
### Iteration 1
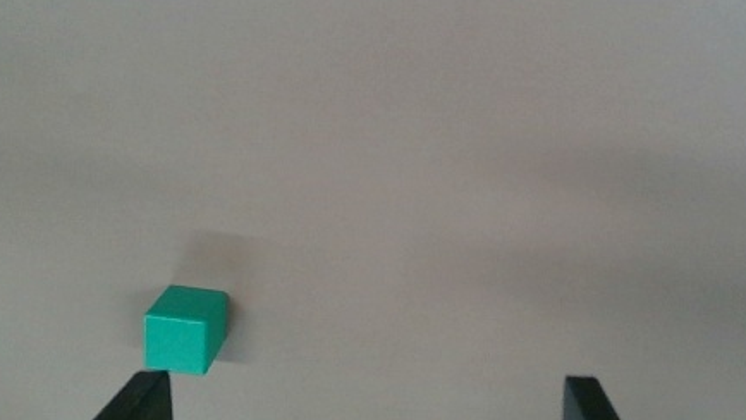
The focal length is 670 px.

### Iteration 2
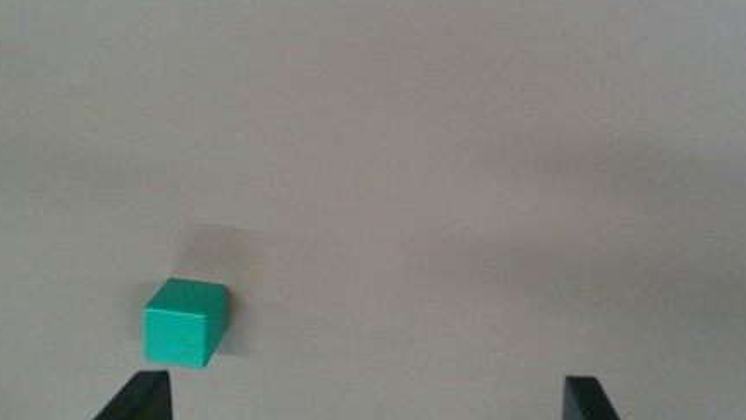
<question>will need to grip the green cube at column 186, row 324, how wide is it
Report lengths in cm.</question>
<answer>6.6 centimeters</answer>
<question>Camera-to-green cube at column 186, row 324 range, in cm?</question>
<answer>50.8 centimeters</answer>
